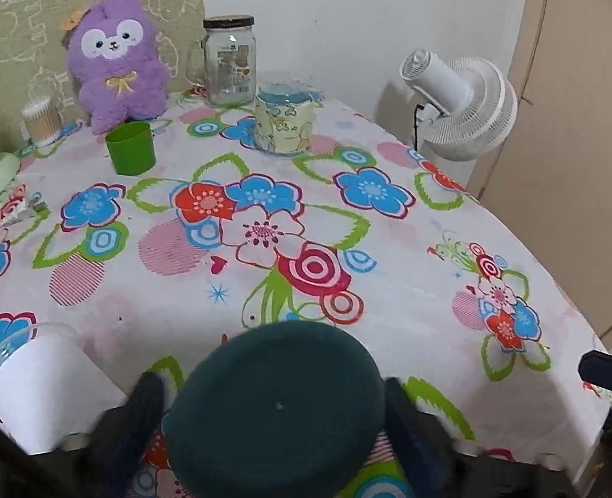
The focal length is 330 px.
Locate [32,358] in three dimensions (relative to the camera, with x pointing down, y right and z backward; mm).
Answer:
(47, -125, -105)

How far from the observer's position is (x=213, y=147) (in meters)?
0.359

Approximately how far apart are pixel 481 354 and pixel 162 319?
0.749 ft

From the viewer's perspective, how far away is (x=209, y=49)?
384mm

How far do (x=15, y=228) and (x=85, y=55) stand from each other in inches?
10.29

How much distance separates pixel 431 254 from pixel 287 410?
0.754ft

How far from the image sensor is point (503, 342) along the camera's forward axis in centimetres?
21.5

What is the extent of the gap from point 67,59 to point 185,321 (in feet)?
1.451

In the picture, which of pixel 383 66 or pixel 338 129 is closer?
pixel 338 129

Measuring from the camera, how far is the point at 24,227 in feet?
0.823

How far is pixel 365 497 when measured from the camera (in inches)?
5.40

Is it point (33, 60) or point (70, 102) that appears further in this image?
point (70, 102)

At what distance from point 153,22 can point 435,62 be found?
533 mm

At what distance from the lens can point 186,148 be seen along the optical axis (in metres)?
0.355

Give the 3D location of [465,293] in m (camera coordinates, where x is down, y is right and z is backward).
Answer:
(0.032, 0.132, -0.244)

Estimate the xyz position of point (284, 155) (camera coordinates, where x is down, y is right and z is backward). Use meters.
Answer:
(-0.105, -0.022, -0.355)

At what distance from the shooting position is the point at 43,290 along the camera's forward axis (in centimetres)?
20.3

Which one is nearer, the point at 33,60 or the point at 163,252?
the point at 163,252

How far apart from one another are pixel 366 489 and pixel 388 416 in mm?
92

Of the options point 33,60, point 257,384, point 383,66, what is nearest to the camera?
point 257,384

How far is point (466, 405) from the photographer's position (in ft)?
0.587

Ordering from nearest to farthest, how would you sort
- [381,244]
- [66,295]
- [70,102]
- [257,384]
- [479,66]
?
[257,384] < [66,295] < [381,244] < [70,102] < [479,66]

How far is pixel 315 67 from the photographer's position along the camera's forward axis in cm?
62.5
